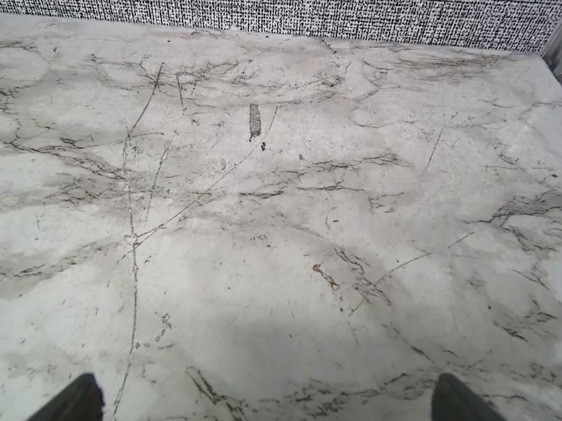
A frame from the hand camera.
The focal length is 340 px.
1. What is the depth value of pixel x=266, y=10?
About 15.5 in
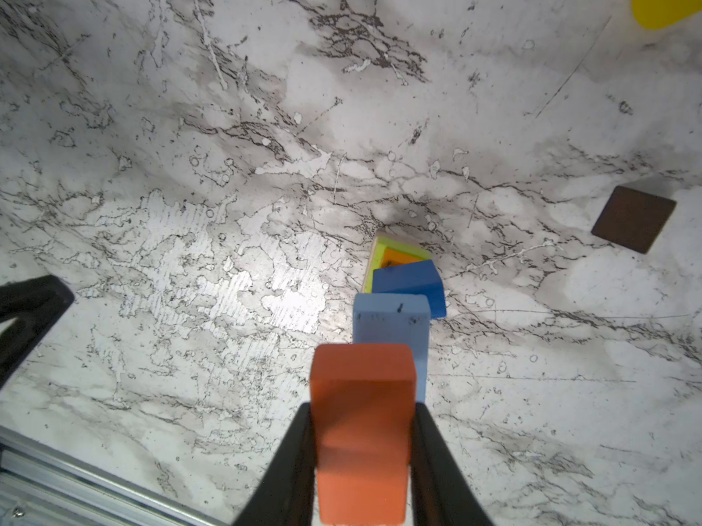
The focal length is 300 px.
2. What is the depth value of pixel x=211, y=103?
About 6.9 in
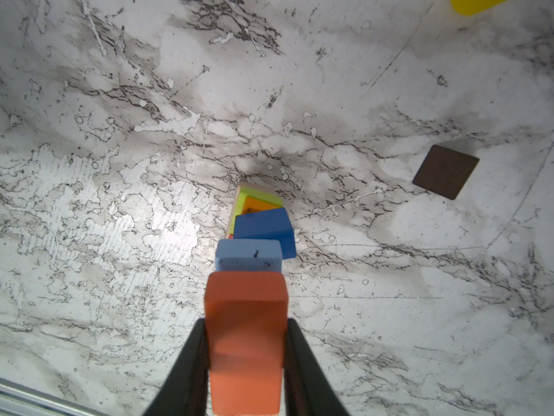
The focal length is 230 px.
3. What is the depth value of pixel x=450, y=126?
About 7.2 in
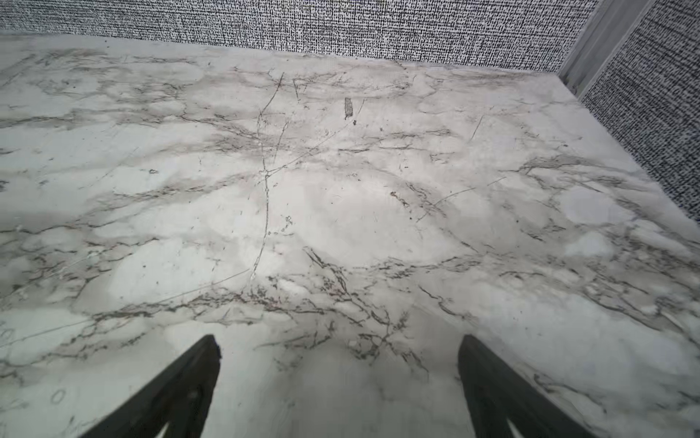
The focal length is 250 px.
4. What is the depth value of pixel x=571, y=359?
About 5.2 in
